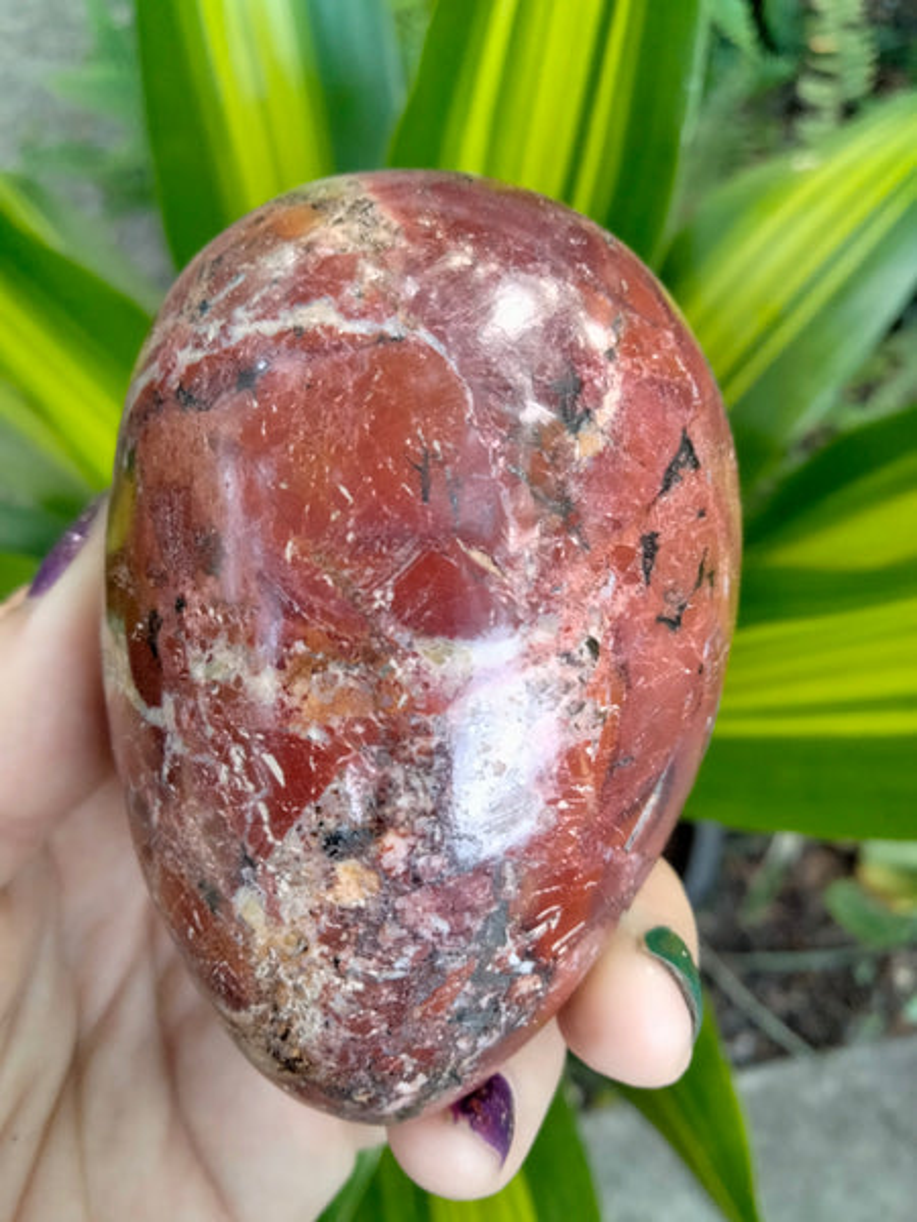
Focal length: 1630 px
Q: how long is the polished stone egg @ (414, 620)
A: 8.8 centimetres
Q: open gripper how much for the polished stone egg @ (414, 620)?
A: 5.7 centimetres
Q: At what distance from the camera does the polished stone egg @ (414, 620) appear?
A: 14.8 centimetres
